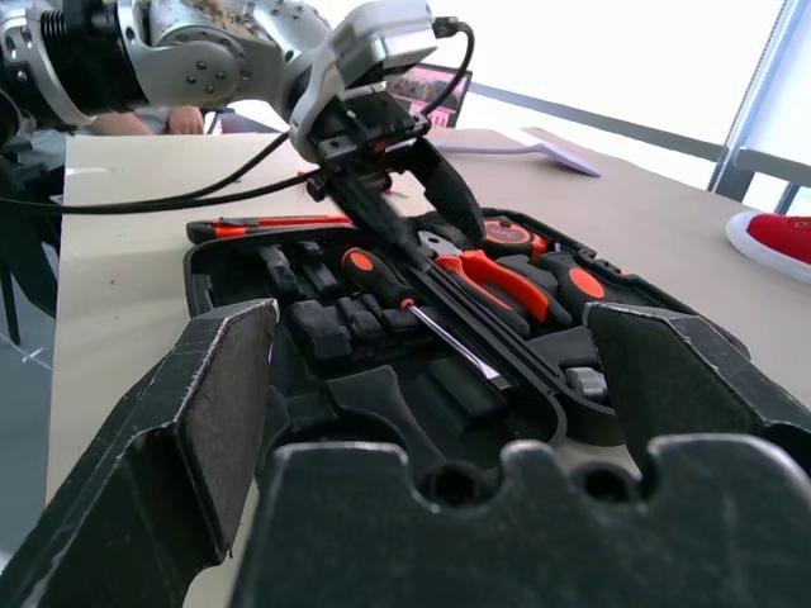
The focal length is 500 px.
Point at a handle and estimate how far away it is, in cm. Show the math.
Position in the image: (370, 272)
Opposite edges: (365, 291), (390, 267)
Size in the image = √((390 - 365)² + (291 - 267)²) = 35 px
Physical size ≈ 2.3 cm
Depth = focal length · physical size / size in the image = 500 · 2.3 / 35 = 32.9 cm
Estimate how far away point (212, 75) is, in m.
0.287
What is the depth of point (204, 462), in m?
0.063
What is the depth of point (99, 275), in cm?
34.1
